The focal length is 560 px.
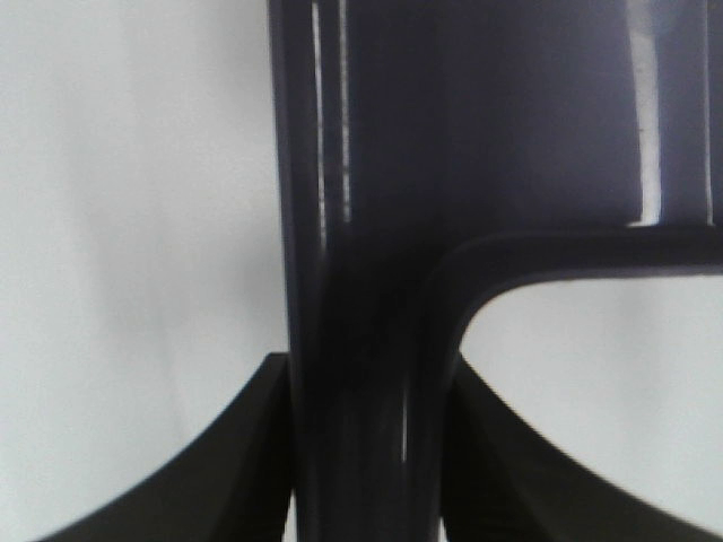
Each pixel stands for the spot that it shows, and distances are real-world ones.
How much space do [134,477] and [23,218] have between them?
0.088 m

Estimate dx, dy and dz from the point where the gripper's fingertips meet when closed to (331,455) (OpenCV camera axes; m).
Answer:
(-0.006, 0.015, 0.005)

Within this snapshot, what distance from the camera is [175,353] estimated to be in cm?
17.2

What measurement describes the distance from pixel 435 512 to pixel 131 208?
114 mm

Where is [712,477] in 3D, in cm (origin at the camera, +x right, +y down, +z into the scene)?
(12.5, 8.2, 19.9)

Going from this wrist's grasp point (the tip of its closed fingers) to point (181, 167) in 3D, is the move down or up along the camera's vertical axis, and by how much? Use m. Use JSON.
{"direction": "up", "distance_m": 0.054}

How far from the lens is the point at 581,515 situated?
0.063 m

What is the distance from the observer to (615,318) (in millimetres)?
182

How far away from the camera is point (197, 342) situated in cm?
17.1

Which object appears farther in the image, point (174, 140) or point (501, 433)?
point (174, 140)

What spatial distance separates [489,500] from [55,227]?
13.9 centimetres

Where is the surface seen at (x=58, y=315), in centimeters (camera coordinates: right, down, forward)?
(-8.9, 2.0, 16.6)

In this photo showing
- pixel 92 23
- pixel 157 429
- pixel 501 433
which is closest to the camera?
pixel 501 433

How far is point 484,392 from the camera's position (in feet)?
0.319

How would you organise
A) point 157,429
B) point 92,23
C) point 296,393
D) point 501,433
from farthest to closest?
point 157,429 > point 92,23 > point 296,393 > point 501,433

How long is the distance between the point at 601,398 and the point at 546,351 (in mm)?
27

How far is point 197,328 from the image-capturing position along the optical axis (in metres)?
0.170

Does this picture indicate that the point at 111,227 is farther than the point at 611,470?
No

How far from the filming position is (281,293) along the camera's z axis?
0.170 metres

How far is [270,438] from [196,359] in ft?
0.296

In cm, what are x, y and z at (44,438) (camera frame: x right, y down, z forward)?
(-9.7, 6.0, 17.4)

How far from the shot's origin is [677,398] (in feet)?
0.625

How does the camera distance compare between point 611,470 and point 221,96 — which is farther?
point 611,470

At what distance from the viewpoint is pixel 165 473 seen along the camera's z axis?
0.075m

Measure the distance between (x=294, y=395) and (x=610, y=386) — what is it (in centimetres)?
12.5

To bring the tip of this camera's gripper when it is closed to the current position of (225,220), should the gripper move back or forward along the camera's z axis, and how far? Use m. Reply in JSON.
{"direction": "forward", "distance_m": 0.043}

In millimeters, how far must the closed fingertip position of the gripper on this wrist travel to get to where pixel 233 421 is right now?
38
